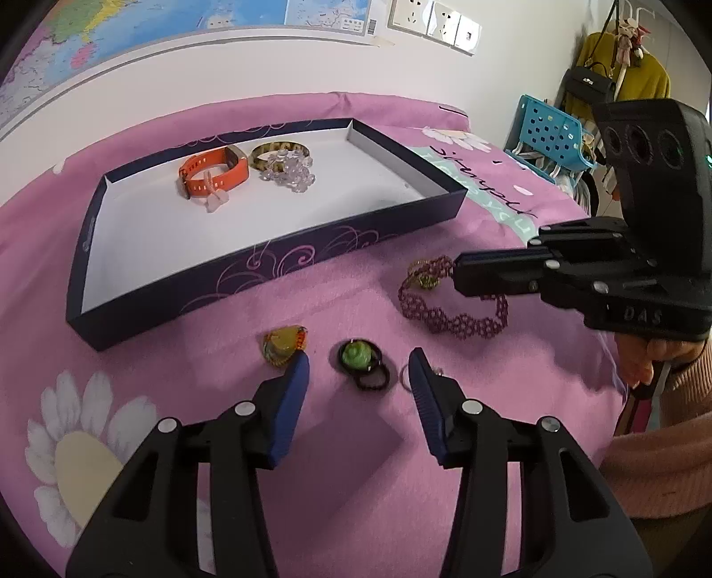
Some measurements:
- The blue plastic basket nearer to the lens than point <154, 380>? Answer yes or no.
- no
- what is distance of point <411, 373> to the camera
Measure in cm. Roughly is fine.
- 11cm
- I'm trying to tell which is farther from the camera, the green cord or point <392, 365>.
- can't see any green cord
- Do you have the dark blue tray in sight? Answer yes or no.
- yes
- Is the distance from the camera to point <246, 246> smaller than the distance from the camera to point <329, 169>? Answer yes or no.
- yes
